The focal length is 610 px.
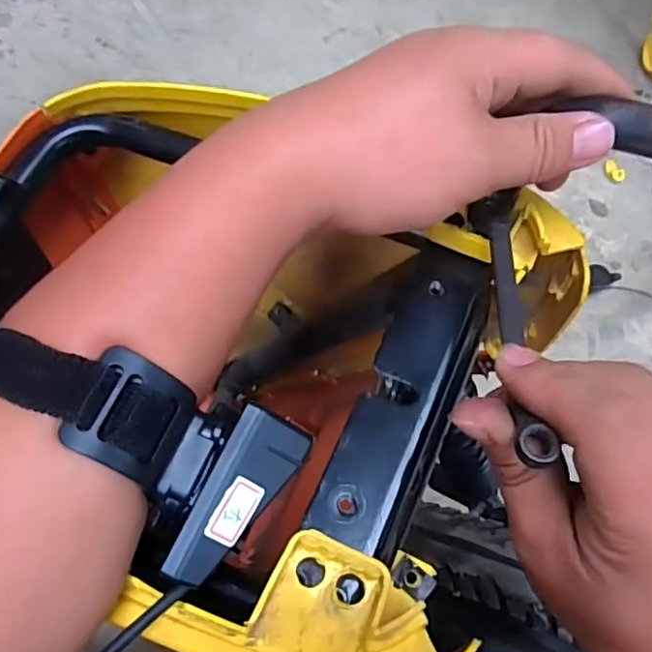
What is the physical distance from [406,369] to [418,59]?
12.2 centimetres

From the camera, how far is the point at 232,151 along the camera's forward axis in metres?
0.210

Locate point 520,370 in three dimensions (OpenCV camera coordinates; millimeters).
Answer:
(65, 17, 210)

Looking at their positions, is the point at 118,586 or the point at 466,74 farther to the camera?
the point at 466,74

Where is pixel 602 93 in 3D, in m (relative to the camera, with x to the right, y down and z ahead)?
(0.107, -0.088, 0.256)

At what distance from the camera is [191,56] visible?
132.9 centimetres

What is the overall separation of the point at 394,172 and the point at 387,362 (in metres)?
0.089

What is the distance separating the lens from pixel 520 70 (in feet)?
0.797

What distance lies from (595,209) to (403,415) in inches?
40.76

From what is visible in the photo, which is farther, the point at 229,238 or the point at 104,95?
the point at 104,95

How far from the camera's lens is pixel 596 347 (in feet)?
3.387

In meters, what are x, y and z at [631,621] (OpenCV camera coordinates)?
(0.097, 0.096, 0.191)

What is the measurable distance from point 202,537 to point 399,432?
9.5 cm

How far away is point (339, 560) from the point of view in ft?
0.724

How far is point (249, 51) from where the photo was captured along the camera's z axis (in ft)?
4.410

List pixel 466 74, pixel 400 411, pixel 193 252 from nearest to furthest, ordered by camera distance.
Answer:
pixel 193 252, pixel 466 74, pixel 400 411

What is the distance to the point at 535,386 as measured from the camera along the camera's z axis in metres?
0.202

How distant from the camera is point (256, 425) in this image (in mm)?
220

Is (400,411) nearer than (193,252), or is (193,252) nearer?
(193,252)

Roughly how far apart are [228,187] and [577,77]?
14.6 cm

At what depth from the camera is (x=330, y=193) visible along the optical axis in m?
0.222

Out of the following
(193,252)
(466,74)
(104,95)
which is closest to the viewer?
(193,252)

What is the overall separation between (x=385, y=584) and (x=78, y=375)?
130mm
